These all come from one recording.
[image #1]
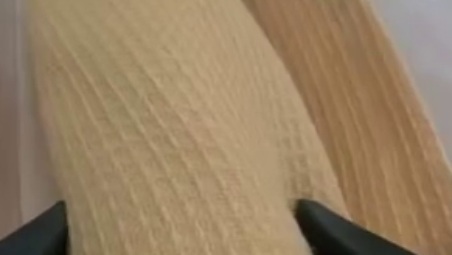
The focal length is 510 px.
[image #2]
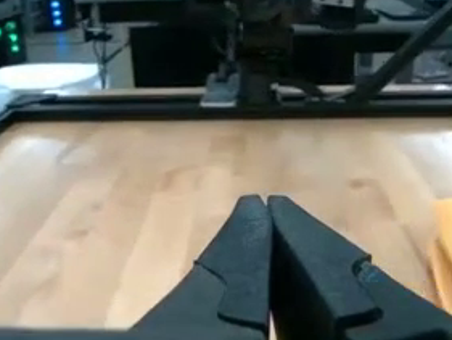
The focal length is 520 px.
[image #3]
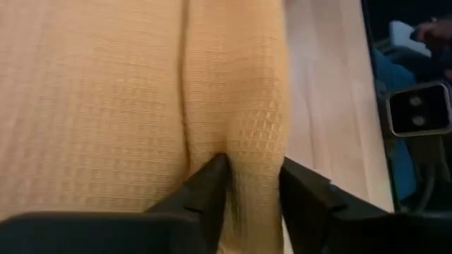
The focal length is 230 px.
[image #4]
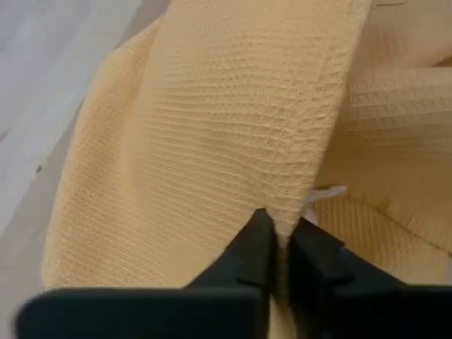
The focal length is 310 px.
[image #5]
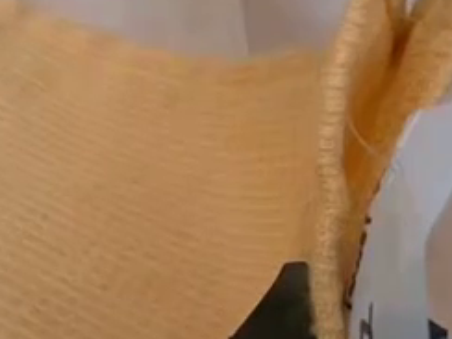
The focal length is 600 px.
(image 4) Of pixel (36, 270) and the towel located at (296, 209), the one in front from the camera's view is the towel located at (296, 209).
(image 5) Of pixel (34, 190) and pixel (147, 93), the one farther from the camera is pixel (147, 93).
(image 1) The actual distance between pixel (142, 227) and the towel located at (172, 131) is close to 0.020 metres.
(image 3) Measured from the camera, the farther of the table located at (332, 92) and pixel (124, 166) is the table located at (332, 92).
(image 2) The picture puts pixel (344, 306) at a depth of 0.064 metres.
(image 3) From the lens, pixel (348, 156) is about 0.196 metres away.
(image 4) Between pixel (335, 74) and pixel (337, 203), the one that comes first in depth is pixel (335, 74).
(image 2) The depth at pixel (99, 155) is 0.698 metres.
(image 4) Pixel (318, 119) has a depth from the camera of 0.092 metres.
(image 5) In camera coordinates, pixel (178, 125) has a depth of 0.207 metres.
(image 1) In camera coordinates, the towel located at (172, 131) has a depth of 0.094 metres.
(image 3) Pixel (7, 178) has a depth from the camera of 0.074 metres.
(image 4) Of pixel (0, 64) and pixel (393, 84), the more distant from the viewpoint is pixel (0, 64).
